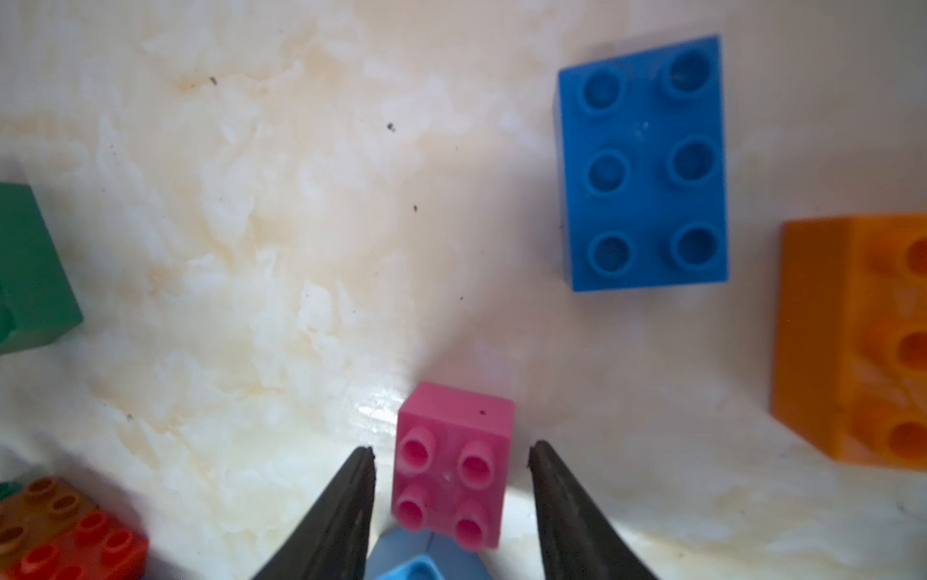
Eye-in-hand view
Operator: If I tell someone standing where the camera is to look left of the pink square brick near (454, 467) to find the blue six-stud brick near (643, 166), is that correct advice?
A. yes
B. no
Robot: B
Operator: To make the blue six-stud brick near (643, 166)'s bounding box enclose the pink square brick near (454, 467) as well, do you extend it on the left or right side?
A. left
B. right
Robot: A
